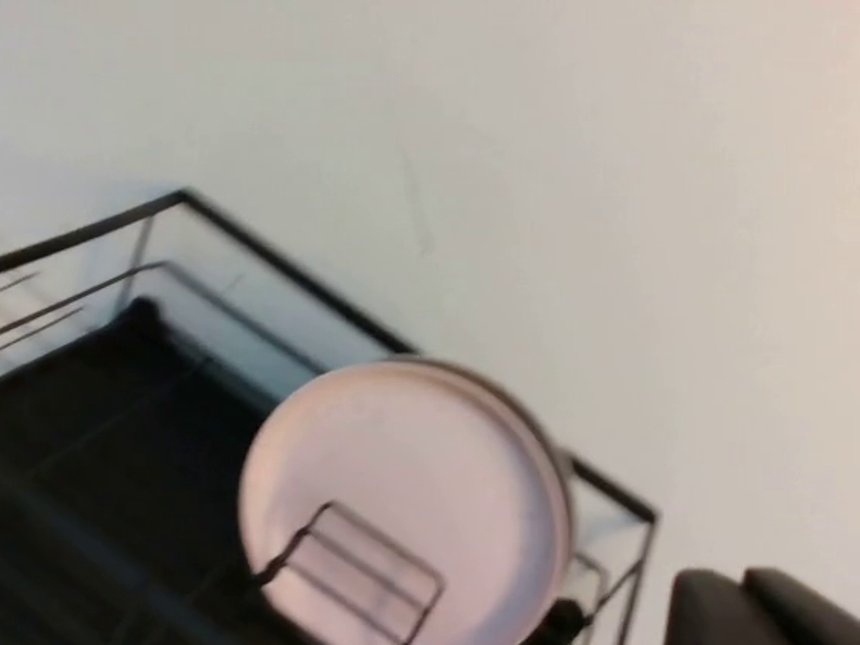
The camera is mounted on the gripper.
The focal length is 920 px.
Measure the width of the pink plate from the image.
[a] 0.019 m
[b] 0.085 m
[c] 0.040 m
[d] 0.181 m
d
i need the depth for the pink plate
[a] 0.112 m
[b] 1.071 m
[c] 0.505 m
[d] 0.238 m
c
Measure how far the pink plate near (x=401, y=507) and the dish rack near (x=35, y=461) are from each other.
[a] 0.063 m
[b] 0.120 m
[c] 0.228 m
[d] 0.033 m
c
